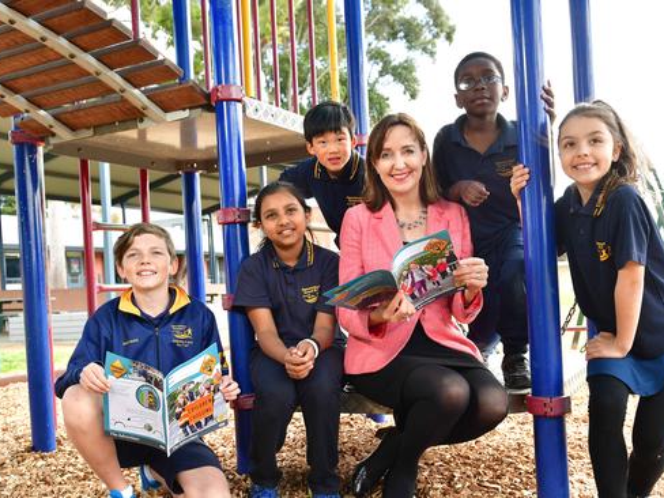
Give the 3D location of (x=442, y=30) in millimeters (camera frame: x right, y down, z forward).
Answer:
(3281, -6455, 19941)

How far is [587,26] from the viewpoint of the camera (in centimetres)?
273

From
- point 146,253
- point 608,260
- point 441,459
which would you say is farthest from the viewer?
point 441,459

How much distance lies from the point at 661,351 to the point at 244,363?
1526mm

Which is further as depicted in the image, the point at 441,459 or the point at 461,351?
the point at 441,459

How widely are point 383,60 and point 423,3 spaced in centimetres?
224

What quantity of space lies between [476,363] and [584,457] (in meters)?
1.18

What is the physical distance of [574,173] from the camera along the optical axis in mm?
2128

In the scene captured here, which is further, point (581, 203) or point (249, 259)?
point (249, 259)

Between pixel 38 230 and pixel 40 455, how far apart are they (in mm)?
1152

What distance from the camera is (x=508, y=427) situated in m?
3.90

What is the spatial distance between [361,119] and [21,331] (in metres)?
10.1

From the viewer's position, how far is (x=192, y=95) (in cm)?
283

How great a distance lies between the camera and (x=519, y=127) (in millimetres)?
2175

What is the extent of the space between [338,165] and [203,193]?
1370cm

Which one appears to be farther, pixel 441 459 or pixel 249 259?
pixel 441 459

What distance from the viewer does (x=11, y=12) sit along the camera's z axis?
252 cm

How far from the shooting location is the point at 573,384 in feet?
8.12

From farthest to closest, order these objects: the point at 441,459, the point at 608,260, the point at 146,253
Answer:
the point at 441,459
the point at 146,253
the point at 608,260

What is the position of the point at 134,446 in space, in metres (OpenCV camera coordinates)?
(-0.71, 0.71, 2.45)

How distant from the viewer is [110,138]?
3380 mm

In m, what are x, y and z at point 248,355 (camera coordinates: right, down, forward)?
(-0.33, 0.43, 2.72)

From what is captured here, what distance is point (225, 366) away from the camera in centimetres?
252
